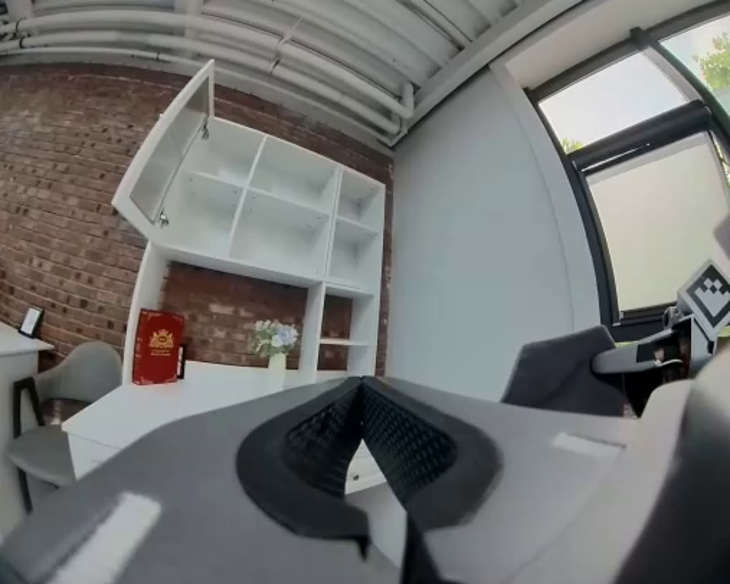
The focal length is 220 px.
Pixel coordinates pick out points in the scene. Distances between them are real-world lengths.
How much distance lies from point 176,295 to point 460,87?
2277 mm

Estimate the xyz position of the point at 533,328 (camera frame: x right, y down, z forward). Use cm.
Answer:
(65.5, 15.4, 72.6)

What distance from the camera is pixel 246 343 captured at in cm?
99.5

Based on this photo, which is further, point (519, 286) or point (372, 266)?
point (372, 266)

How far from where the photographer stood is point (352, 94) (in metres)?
1.194

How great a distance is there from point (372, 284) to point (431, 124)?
1410 millimetres

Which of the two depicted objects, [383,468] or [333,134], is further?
[333,134]

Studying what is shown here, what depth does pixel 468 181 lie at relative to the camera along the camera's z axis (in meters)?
1.077

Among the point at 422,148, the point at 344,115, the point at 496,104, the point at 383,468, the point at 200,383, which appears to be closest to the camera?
the point at 383,468

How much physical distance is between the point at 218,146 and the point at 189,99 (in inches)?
16.92

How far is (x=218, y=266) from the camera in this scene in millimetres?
833

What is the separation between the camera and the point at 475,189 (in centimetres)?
103.3

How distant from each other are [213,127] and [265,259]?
0.704 m

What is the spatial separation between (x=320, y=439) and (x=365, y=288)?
0.964 metres

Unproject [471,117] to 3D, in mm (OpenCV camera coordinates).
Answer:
(703, -1127, 1074)

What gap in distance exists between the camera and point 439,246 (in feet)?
3.947

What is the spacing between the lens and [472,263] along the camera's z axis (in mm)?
1008

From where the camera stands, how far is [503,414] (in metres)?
0.064

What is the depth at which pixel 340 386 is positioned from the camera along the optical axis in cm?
10.1

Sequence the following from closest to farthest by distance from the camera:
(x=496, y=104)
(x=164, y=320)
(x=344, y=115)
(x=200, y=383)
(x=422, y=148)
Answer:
(x=164, y=320), (x=200, y=383), (x=496, y=104), (x=344, y=115), (x=422, y=148)

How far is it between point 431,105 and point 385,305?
5.303ft

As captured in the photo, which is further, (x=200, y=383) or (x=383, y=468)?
(x=200, y=383)

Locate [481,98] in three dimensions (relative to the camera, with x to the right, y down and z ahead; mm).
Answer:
(774, -1251, 1003)
